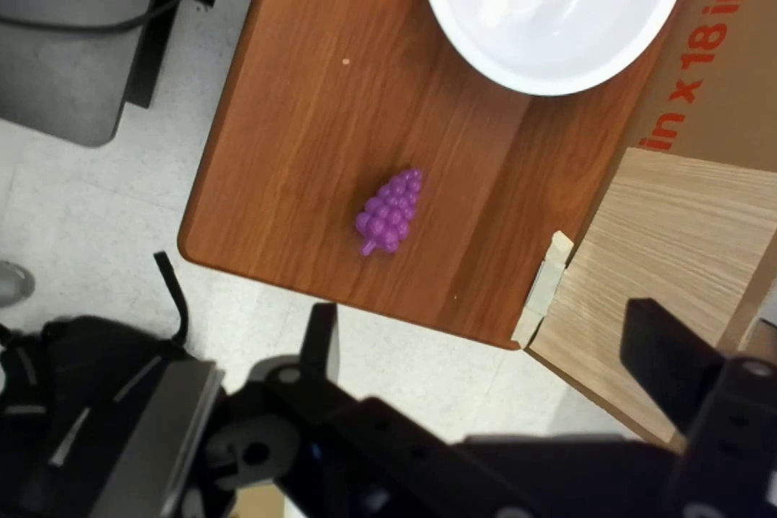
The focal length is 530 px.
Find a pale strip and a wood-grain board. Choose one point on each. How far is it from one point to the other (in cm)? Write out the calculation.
Pale strip: pixel (542, 292), depth ≈ 52.0 cm
Wood-grain board: pixel (686, 224), depth ≈ 44.6 cm
Difference in the image plane ≈ 11.8 cm
Depth difference = 52.0 - 44.6 = 7.4 cm
Straight-line distance = sqrt(difference in the image plane^2 + depth difference^2) = sqrt(11.8^2 + 7.4^2) = 13.9 cm
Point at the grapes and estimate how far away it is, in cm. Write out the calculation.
Pixel: (390, 212)
Opposite edges: (361, 254), (420, 172)
Span in the image = sqrt((420 - 361)^2 + (254 - 172)^2) = 101 px
True span ≈ 8.5 cm
Depth = focal length * true span / span in the image = 530 * 8.5 / 101 = 44.6 cm
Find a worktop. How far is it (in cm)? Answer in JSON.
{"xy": [277, 165], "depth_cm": 41.9}
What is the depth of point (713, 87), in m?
0.453
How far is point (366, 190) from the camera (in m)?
0.444
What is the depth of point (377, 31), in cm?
41.0
